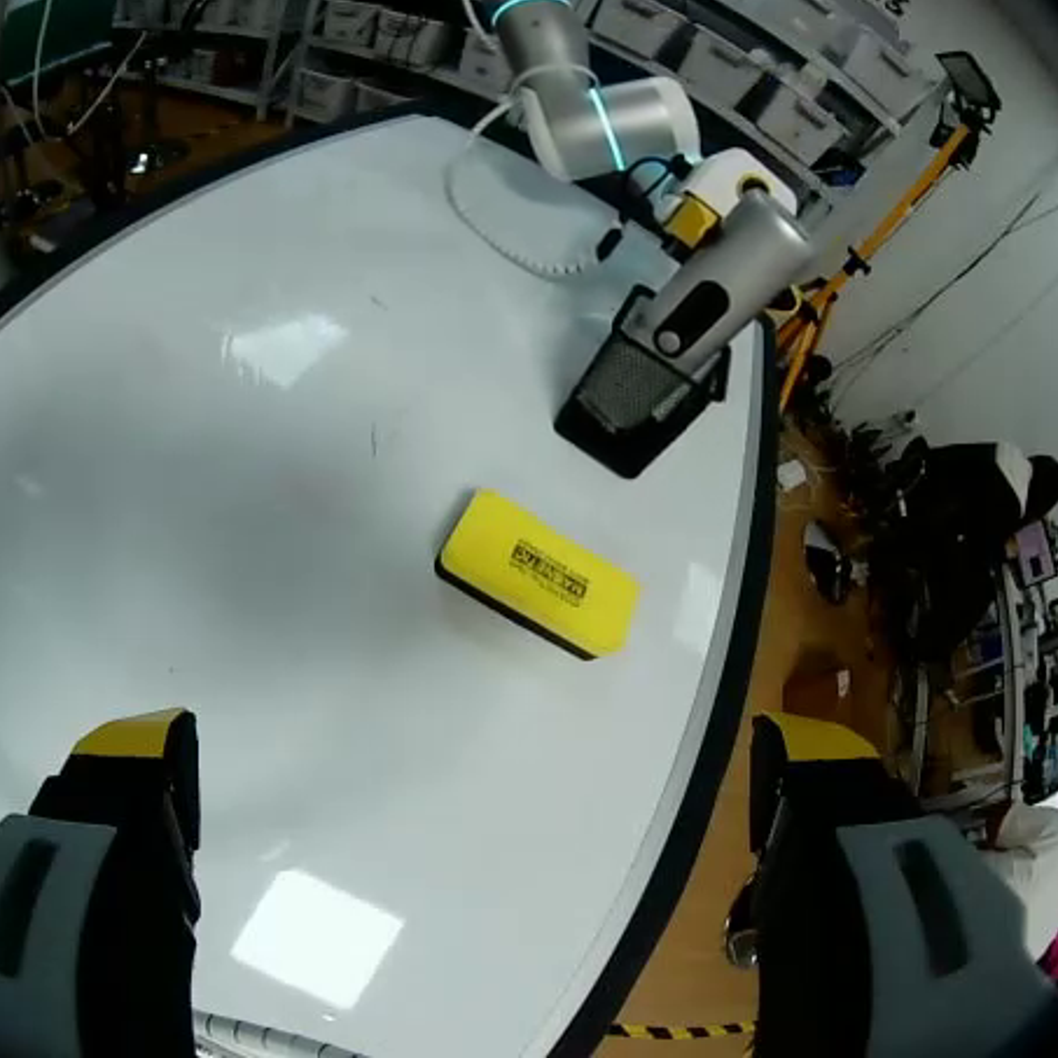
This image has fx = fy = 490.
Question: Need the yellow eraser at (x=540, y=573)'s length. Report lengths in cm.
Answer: Roughly 11.7 centimetres at its longest.

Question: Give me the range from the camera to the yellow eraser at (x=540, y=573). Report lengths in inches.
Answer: The depth is 10.5 inches.

